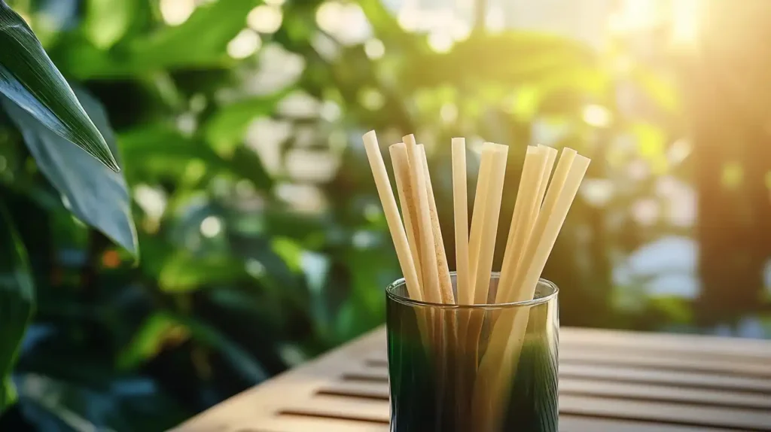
- gripper opening for the bamboo straw at column 525, row 290: 0.4 in
- the bamboo straw at column 525, row 290 distance from the glass rim at column 476, row 305: 1.2 in
- length estimate for the glass rim: 3.2 in
- measured depth of the bamboo straw at column 525, row 290: 20.0 in
